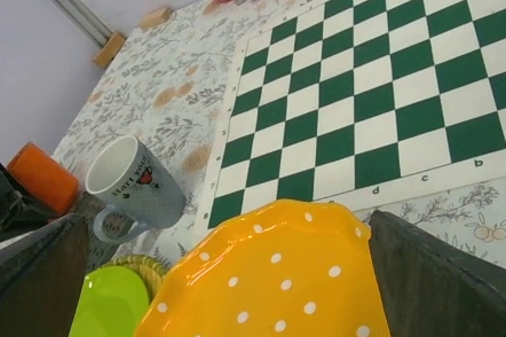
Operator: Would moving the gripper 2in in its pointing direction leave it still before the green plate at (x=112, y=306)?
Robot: Yes
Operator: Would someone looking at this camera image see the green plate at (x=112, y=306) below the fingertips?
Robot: Yes
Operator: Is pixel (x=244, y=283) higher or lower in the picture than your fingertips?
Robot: Lower
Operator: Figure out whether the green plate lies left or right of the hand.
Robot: left
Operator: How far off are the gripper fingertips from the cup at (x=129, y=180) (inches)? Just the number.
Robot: 12.4
